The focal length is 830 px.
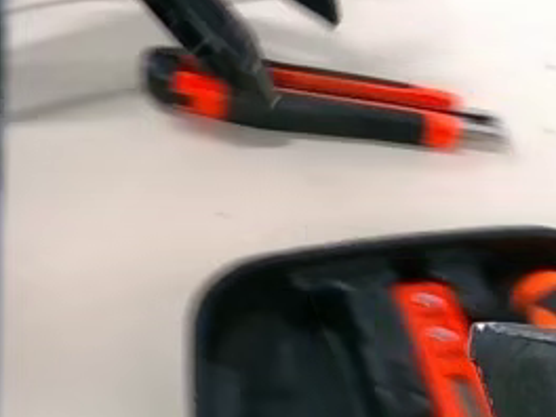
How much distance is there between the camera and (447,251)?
0.936ft

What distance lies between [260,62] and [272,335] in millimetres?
145

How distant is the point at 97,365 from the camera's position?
0.892 feet

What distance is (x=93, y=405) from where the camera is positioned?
25.9 cm

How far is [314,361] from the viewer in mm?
261

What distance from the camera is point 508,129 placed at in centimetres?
39.7

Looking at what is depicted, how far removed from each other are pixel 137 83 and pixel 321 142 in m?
0.10

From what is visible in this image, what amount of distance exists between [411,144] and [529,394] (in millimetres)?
286

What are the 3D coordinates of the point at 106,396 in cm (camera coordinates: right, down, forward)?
(-5.6, 6.1, 26.2)

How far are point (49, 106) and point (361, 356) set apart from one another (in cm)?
21.3

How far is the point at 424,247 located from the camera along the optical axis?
0.930 ft

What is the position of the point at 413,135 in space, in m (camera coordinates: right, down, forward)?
(0.056, -0.029, 0.368)

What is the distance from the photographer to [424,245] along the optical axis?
283mm

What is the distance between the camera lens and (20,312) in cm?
28.9

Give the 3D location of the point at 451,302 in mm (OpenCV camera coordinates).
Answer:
(55, 30, 271)

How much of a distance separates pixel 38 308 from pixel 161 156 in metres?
0.10

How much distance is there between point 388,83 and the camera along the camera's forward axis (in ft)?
1.24
